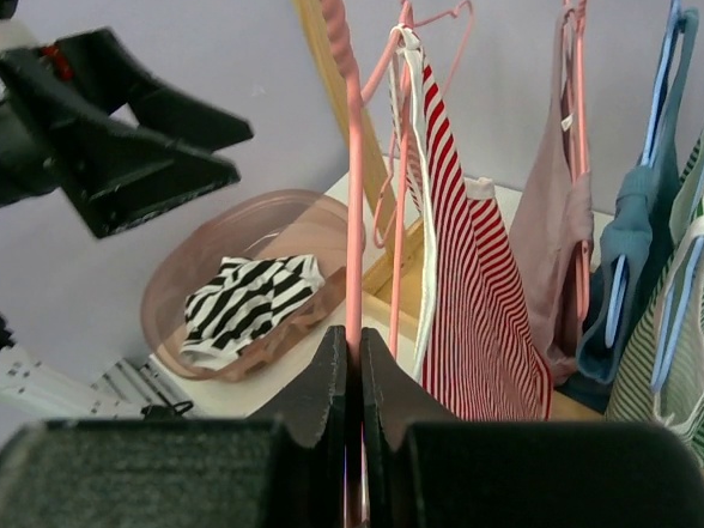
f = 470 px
range to pixel 309,369 (millimeters): 105
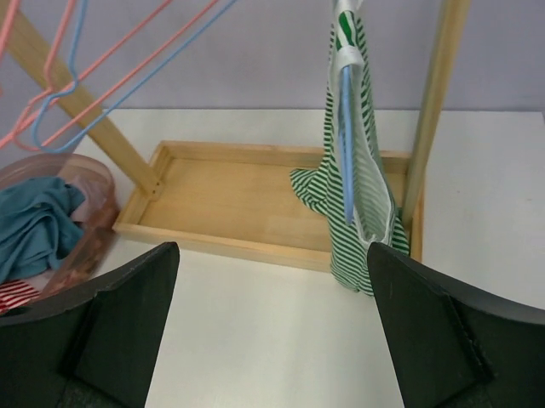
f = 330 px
range to pixel 37,223 (millimeters): 597
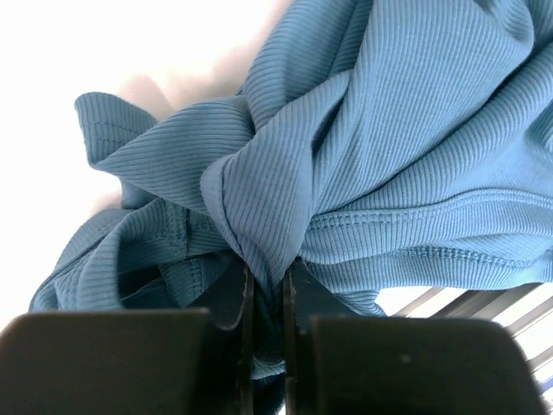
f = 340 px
range to pixel 346,181 (millimeters): 116
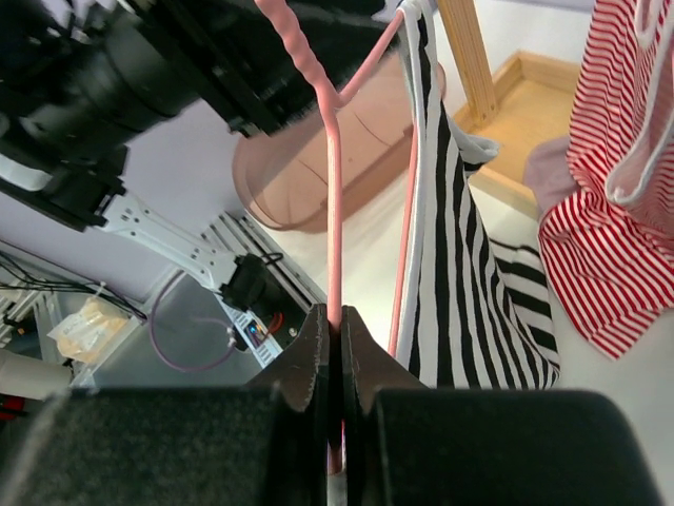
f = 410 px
range to pixel 344,61 (millimeters): 215
